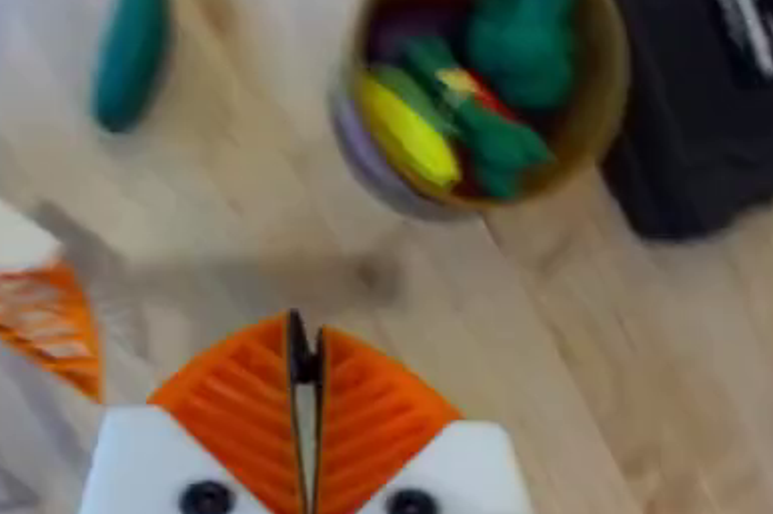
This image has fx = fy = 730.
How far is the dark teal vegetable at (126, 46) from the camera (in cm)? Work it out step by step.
Real size ≈ 3.4 cm
Endpoints: (100, 39), (164, 57)
Size in pixels = √((164 − 100)² + (57 − 39)²) = 66 px
Distance = focal length × real size ÷ size in pixels = 730 × 3.4 ÷ 66 = 37.6 cm
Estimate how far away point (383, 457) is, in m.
0.158
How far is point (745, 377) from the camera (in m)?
0.497
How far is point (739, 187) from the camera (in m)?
0.415
